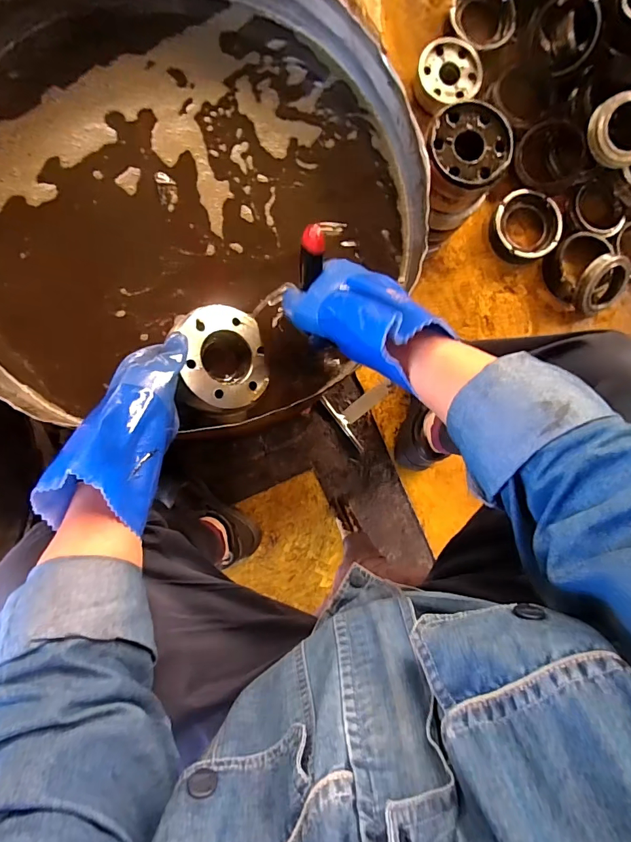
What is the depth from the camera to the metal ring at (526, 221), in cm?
79.5
